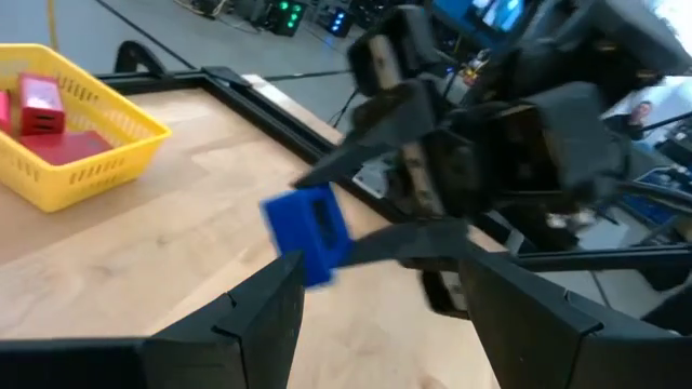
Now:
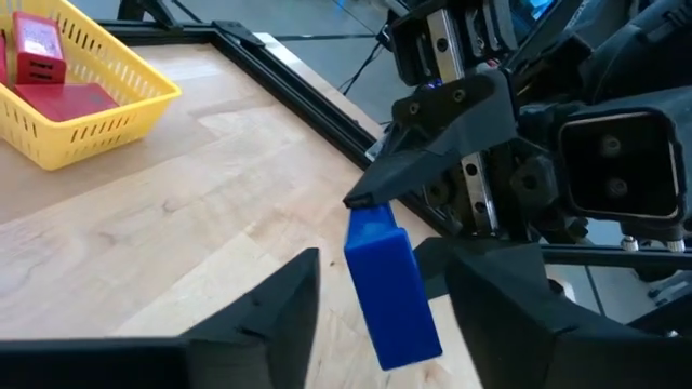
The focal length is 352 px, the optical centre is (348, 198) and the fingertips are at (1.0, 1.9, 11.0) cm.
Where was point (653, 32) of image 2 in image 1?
[568, 43]
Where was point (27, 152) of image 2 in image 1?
[29, 196]
